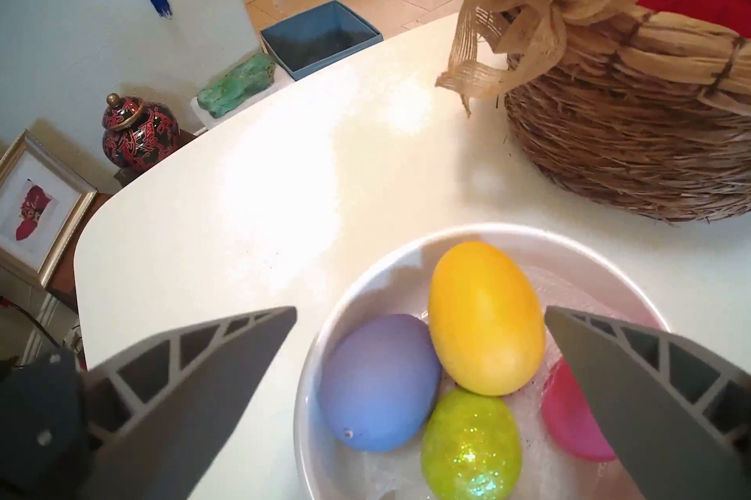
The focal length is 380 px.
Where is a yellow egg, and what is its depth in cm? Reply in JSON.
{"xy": [487, 327], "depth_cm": 12.3}
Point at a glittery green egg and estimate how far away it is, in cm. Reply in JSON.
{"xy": [470, 460], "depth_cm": 11.3}
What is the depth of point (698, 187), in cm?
17.6
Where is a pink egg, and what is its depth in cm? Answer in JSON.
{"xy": [571, 424], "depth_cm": 11.9}
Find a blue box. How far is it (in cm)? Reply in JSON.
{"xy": [327, 32], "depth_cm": 146.4}
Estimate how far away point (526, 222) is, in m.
0.223
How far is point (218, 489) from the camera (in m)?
0.155
